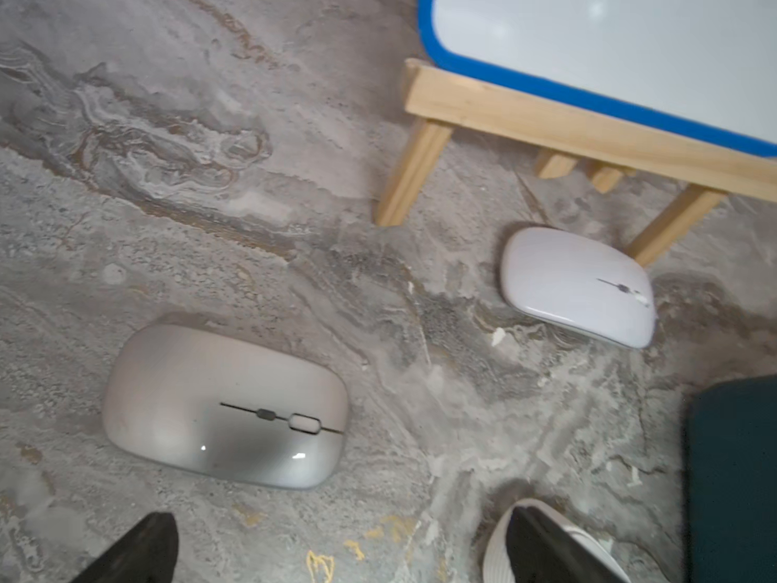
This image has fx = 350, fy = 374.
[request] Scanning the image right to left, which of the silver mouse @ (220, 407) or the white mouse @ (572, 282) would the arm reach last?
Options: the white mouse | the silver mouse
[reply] the silver mouse
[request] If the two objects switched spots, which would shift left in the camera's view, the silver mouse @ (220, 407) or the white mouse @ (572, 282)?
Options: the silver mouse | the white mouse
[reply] the white mouse
